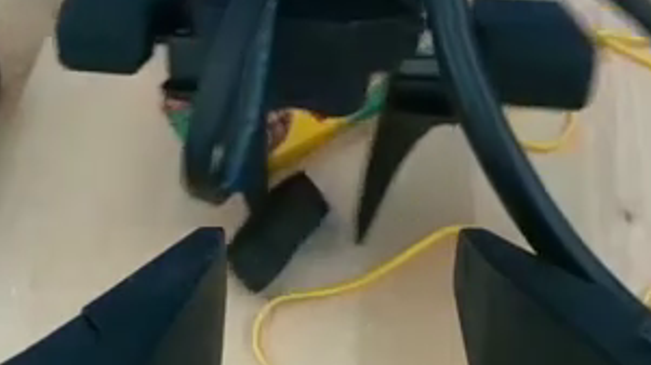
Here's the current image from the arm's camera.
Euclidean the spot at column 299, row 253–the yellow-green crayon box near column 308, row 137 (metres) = 0.06
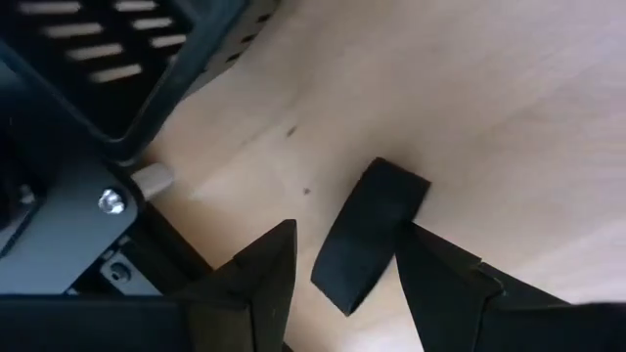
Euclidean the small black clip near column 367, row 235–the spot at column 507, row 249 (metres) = 0.05
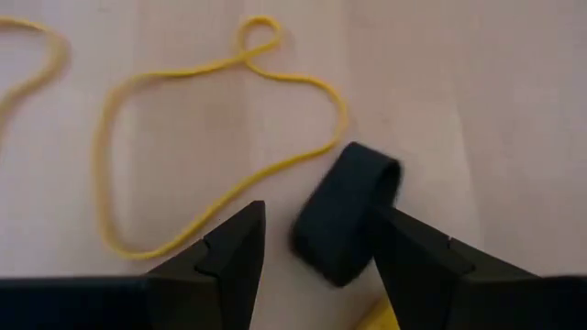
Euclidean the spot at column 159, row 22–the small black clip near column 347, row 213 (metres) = 0.12
